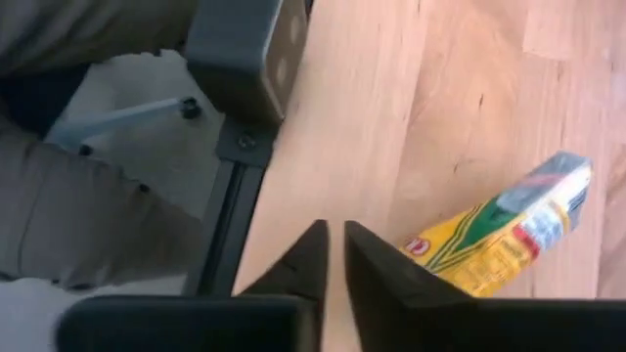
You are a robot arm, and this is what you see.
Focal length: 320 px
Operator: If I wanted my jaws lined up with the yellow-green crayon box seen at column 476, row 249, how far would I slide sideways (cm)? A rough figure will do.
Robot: That's 5 cm right.
